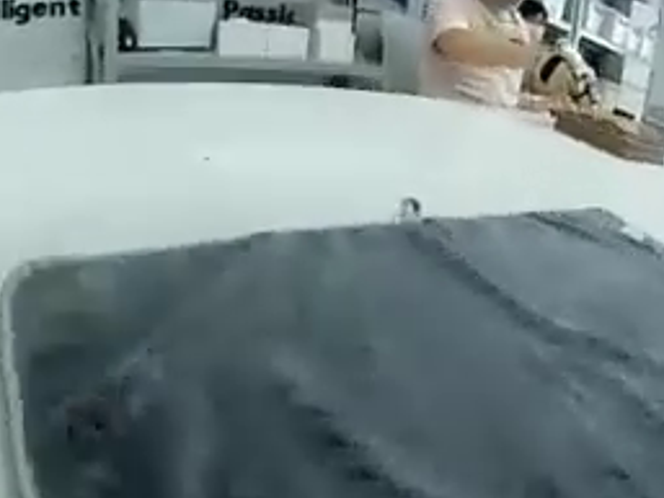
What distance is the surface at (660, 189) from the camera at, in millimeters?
roughly 1035 mm
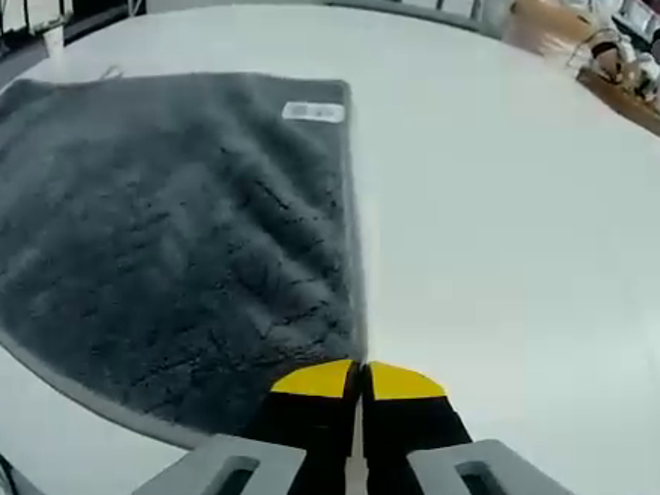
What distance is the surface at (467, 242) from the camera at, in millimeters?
roughly 177 mm
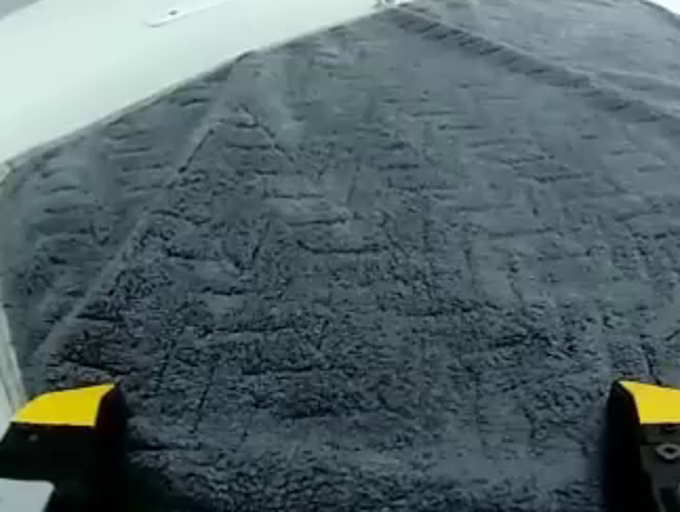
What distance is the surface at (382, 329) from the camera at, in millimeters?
roughly 137 mm
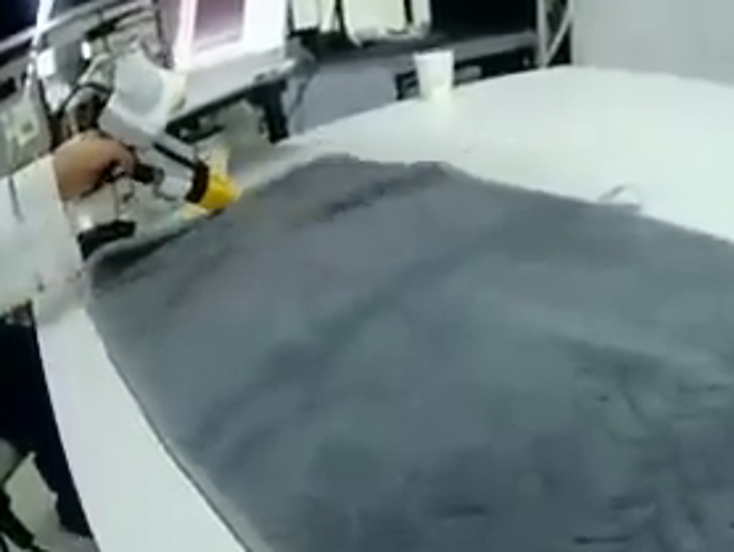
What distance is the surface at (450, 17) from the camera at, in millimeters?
roughly 3627 mm
